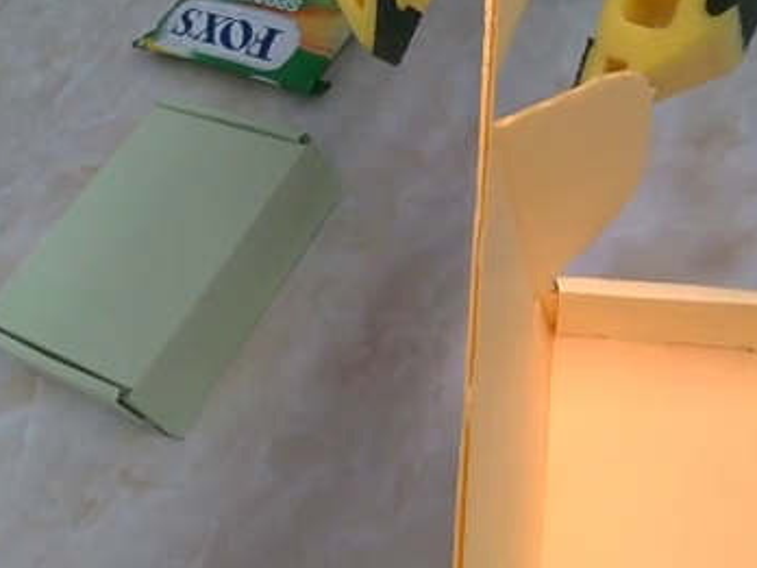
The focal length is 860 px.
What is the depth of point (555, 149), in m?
0.16
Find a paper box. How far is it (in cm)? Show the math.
Position in the image: (162, 268)
Opposite edges: (76, 387), (245, 123)
Size in the image = √((245 - 76)² + (387 - 123)²) = 313 px
Physical size ≈ 15.0 cm
Depth = focal length × physical size / size in the image = 860 × 15.0 / 313 = 41.2 cm
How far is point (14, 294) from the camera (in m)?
0.40
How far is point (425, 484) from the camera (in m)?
0.35
